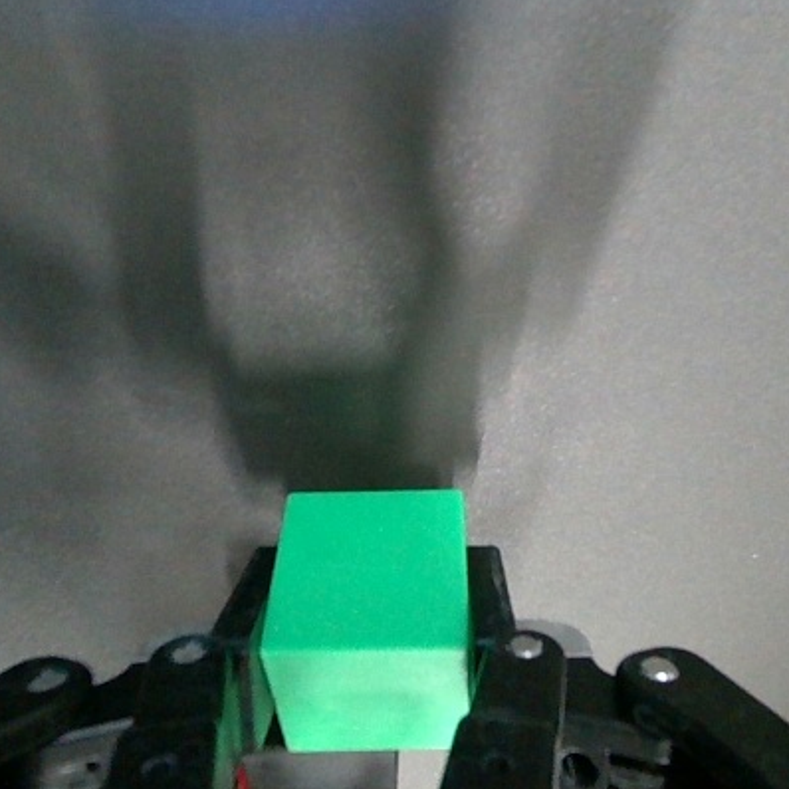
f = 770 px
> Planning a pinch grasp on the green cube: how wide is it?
I'd estimate 3.4 cm.
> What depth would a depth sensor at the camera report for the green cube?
The green cube sits about 12.5 cm away.
